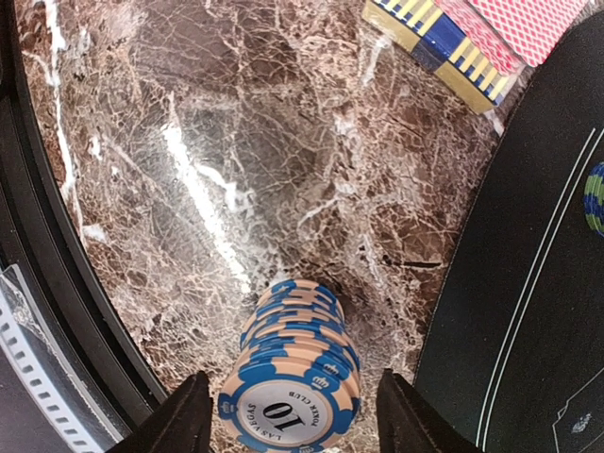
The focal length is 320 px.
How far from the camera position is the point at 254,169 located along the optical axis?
0.13m

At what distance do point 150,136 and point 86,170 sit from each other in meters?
0.04

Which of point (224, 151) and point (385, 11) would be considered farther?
point (224, 151)

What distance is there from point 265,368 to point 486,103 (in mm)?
122

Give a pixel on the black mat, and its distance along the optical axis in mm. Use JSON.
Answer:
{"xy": [528, 283], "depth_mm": 126}

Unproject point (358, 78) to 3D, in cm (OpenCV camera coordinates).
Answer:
(2.6, -6.0, 12.1)

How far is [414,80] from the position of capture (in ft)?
0.39

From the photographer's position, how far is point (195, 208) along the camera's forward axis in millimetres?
133

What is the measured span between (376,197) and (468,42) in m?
0.07

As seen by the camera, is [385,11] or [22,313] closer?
[385,11]

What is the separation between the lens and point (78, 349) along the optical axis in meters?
0.15

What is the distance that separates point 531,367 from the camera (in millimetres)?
132

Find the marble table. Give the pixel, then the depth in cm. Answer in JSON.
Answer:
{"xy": [236, 142], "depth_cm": 12.8}

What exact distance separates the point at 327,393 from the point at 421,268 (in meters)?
0.07

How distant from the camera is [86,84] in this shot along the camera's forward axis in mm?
128

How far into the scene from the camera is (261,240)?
13.3 cm

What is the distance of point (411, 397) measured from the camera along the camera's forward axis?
0.240 feet

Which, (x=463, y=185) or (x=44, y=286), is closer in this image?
(x=463, y=185)

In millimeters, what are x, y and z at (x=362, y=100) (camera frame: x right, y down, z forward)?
(28, -51, 122)
